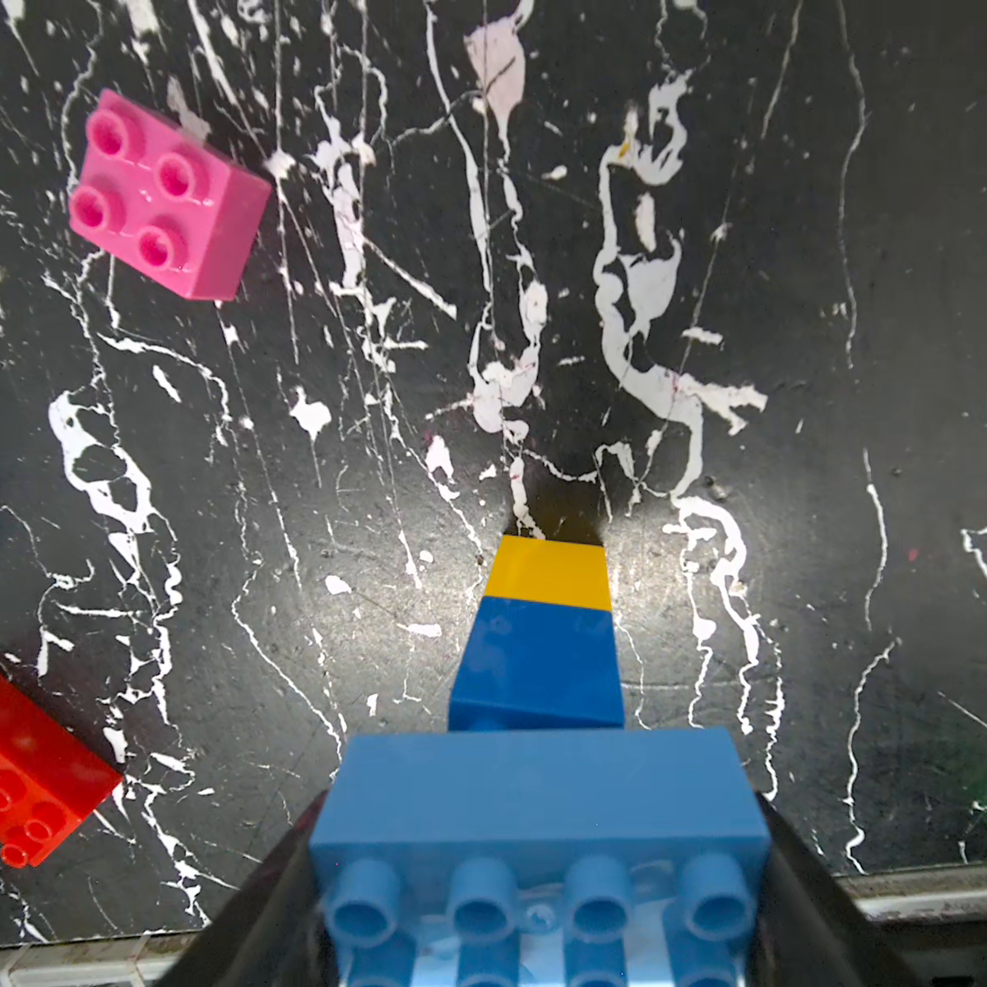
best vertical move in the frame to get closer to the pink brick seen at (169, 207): up
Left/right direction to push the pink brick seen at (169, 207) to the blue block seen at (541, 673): right.
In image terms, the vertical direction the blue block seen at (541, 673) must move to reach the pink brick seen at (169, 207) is up.
